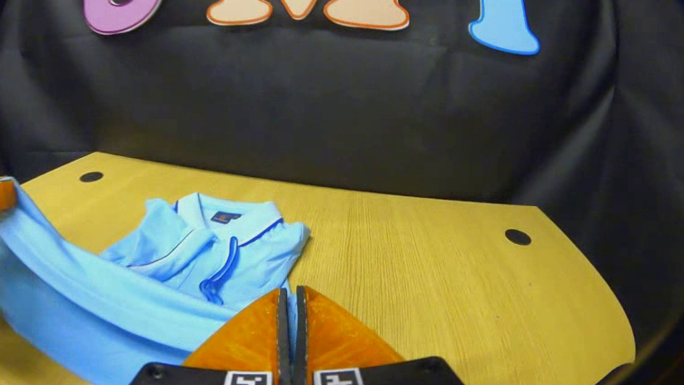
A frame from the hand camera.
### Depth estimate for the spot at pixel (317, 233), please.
About 41 centimeters.

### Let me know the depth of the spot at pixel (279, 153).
About 52 centimeters.

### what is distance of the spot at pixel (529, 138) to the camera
About 52 centimeters.

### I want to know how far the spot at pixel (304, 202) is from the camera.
About 50 centimeters.

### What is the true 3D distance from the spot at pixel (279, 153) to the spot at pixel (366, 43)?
About 28 centimeters.

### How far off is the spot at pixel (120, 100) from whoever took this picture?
About 44 centimeters.

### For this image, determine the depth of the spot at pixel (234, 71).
About 44 centimeters.

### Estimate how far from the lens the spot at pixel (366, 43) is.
About 43 centimeters.

